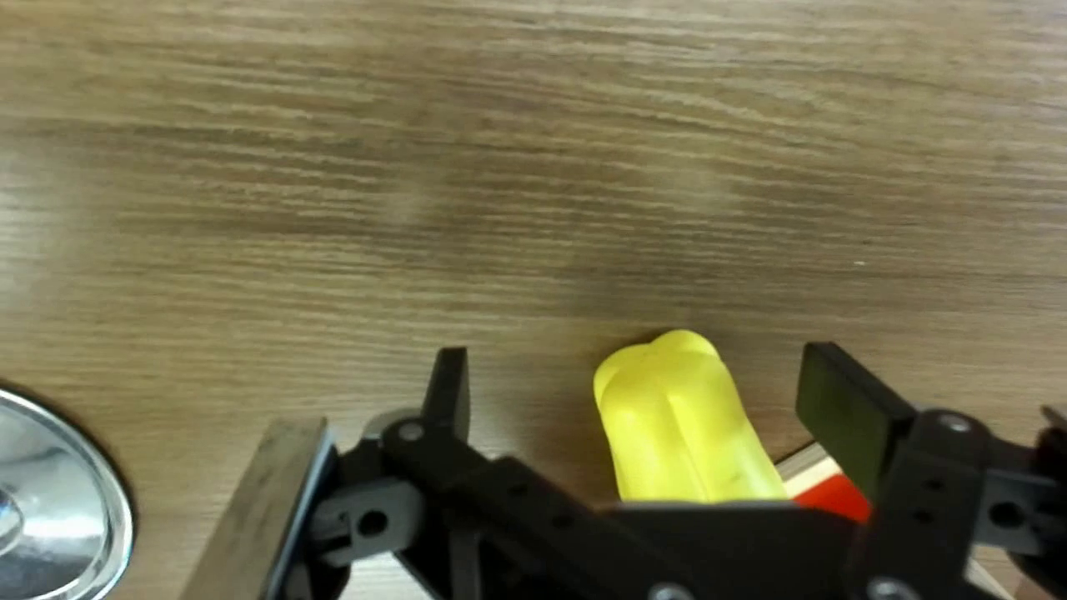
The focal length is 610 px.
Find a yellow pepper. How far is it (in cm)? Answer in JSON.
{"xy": [683, 424], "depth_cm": 17.0}
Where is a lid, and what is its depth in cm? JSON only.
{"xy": [58, 525], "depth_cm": 20.4}
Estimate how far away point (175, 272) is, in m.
0.177
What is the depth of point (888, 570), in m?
0.073
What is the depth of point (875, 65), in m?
0.172
